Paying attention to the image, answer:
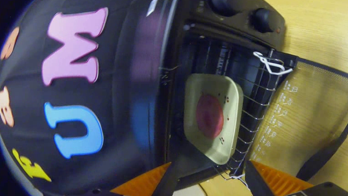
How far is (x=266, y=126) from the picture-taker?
22.6cm

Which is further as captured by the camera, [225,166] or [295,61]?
[225,166]

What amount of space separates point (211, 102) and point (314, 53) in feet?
0.643

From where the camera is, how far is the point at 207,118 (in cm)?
25.6

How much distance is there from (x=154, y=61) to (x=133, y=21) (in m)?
0.589

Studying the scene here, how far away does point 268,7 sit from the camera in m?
0.129

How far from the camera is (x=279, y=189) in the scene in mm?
65

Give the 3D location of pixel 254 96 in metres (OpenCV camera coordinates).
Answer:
(0.121, -0.003, 0.200)

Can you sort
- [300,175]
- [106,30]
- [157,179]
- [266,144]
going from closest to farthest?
[157,179] < [300,175] < [266,144] < [106,30]

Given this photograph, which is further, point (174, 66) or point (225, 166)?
point (225, 166)

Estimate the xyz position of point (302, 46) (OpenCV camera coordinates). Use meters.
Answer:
(0.190, -0.097, 0.153)

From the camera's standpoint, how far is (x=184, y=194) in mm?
389

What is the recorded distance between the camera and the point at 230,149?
207 millimetres

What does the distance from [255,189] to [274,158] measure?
171mm

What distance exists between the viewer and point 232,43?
5.73 inches

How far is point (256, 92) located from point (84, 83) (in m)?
0.668

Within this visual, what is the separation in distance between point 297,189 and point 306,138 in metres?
0.153

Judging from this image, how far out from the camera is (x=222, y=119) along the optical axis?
0.725 feet

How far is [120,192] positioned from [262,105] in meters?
0.211

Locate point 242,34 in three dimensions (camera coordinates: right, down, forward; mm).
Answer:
(72, -83, 140)

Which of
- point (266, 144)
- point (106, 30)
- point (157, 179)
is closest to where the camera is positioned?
point (157, 179)

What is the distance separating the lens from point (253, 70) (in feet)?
0.684

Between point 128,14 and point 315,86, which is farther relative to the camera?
point 128,14
